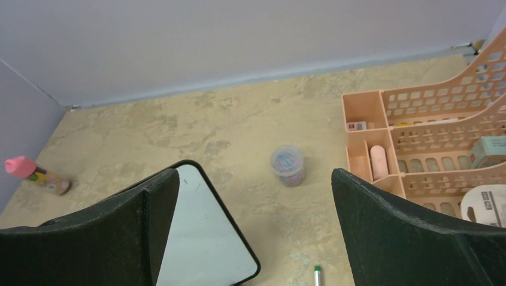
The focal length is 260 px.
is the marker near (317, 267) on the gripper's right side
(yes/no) Yes.
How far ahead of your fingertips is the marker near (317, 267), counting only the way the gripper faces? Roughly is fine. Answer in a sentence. Along the gripper's pointing direction, the marker near (317, 267) lies ahead of the fingertips by 2 cm.
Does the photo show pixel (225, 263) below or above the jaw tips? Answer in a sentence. Pixel (225, 263) appears below the jaw tips in the photo.
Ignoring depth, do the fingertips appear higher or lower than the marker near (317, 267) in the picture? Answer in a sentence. The fingertips are higher in the picture.
